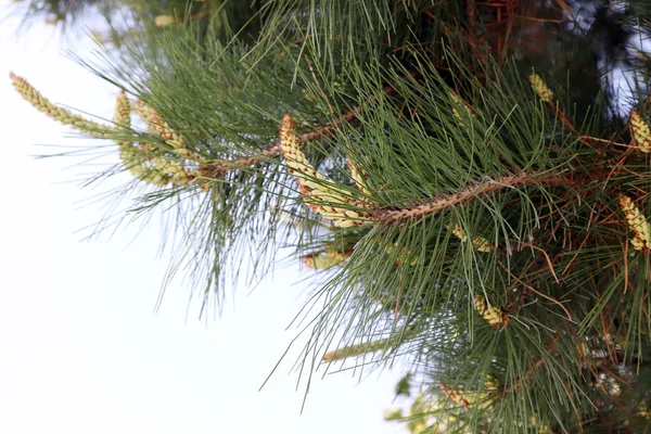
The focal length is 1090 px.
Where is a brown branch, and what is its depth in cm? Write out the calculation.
Location: (469, 195)
Endpoints: (369, 217), (571, 176)
Size in pixels = sqrt((571 - 369)**2 + (217 - 176)**2) = 206 px
Actual size ~ 14.9 cm
Depth = focal length * actual size / size in pixels = 1090 * 14.9 / 206 = 78.8 cm
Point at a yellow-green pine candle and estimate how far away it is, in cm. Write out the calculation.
Location: (308, 184)
Endpoints: (280, 125), (347, 227)
Size in pixels = sqrt((347 - 280)**2 + (227 - 125)**2) = 122 px
Actual size ~ 8.6 cm
Depth = focal length * actual size / size in pixels = 1090 * 8.6 / 122 = 76.8 cm
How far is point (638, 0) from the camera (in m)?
1.004
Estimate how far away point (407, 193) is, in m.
0.775
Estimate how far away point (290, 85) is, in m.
0.996
